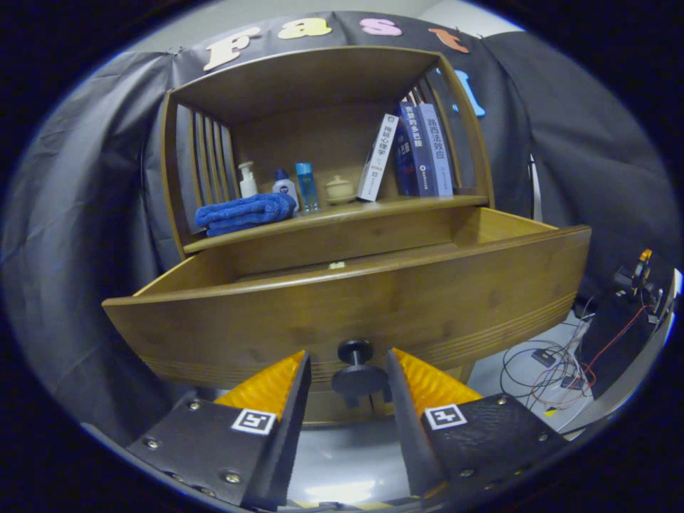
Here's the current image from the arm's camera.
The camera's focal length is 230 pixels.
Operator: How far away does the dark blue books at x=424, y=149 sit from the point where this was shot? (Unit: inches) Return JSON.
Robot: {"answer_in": 17.2}
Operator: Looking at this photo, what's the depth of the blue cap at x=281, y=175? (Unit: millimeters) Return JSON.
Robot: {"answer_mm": 582}
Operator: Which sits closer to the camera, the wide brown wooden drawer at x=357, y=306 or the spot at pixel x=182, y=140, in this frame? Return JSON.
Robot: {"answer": "wide brown wooden drawer at x=357, y=306"}
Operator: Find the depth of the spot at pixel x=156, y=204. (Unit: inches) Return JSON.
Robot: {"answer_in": 23.4}
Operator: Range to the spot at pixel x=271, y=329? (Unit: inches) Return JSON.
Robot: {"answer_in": 5.5}
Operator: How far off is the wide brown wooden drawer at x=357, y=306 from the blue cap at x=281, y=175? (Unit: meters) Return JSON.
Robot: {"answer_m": 0.556}
